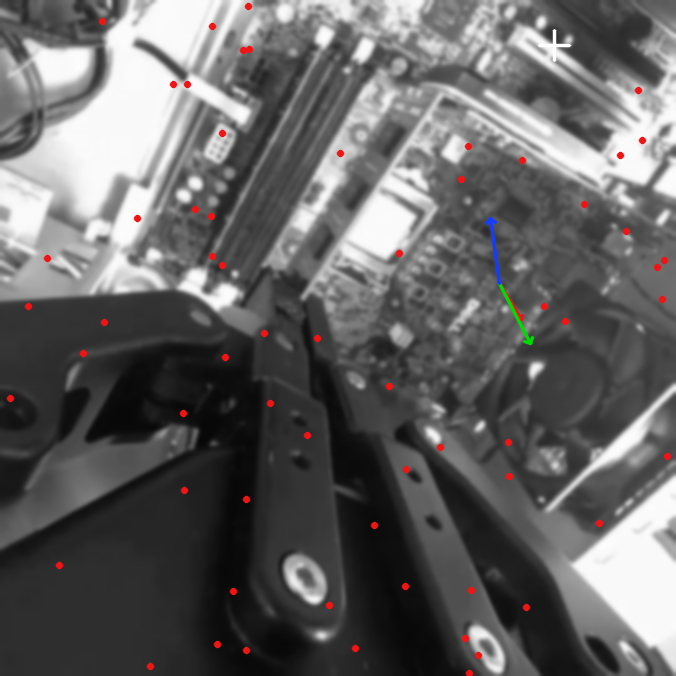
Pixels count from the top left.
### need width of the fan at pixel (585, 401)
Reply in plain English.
Approximately 92 millimeters.

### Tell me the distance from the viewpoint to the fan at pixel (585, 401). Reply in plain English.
262 millimeters.

